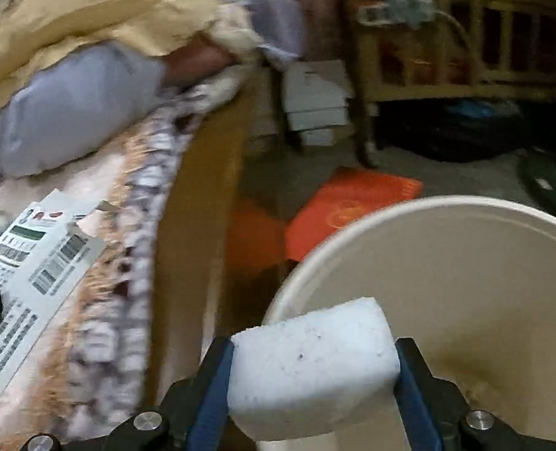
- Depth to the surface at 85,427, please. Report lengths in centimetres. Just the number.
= 17.8
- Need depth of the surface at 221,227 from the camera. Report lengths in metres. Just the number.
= 0.309
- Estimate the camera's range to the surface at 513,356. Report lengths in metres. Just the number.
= 0.317
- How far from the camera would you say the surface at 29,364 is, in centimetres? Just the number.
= 23.5
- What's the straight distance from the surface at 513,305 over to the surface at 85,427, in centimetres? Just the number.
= 35.0
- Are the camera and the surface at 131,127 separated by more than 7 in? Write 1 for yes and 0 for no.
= 1
